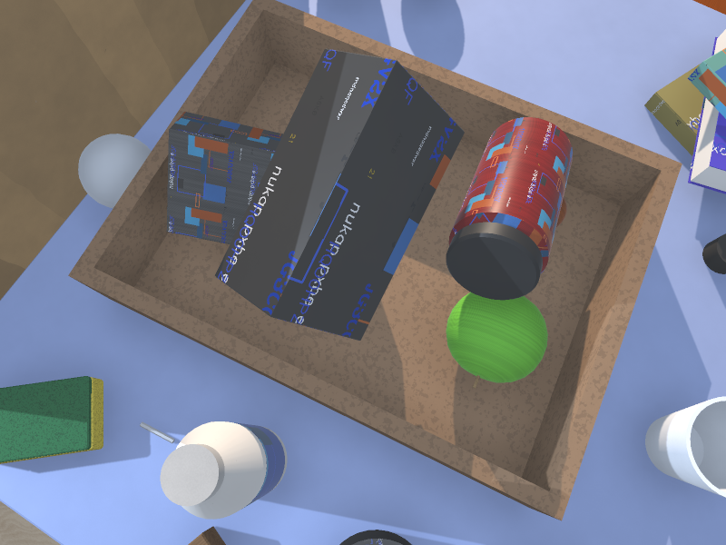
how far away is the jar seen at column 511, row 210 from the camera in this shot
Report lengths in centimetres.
approx. 36.5 cm
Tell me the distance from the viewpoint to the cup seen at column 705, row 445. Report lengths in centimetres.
approx. 44.6 cm
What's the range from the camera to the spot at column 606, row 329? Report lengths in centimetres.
approx. 40.4 cm
